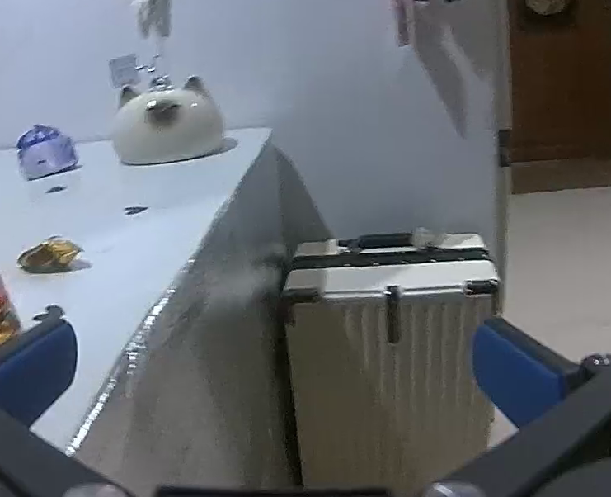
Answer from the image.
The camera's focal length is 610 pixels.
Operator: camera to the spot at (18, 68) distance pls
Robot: 108.2 cm
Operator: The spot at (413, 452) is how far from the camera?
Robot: 103.9 cm
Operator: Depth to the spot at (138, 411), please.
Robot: 40.8 cm
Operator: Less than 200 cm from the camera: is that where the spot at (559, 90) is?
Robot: no
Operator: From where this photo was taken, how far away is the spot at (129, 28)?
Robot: 103.3 cm
